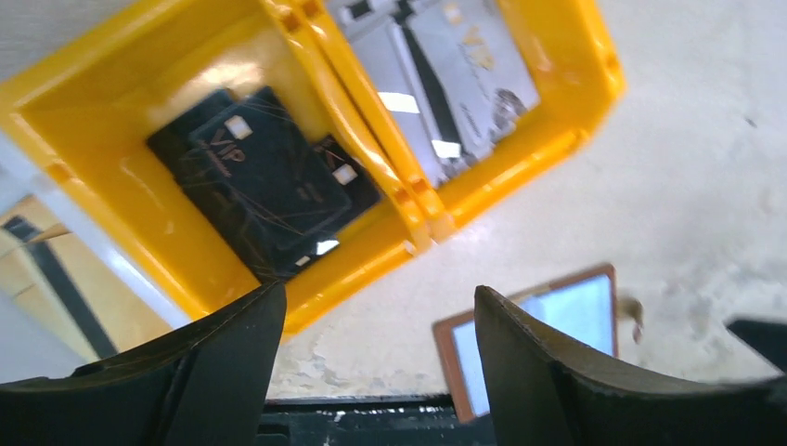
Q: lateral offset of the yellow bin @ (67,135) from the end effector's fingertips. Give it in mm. 133 to the left
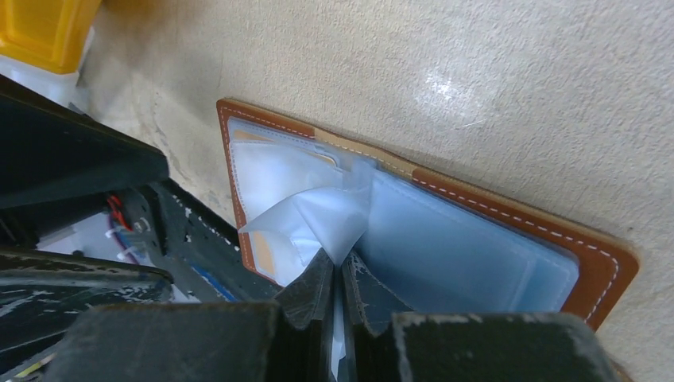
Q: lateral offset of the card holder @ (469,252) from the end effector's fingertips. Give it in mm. 39 to the right
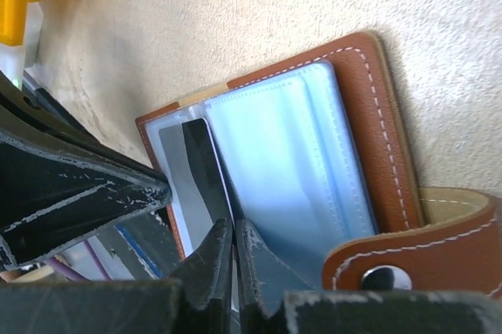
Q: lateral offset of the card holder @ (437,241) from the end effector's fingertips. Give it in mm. 42 to the right
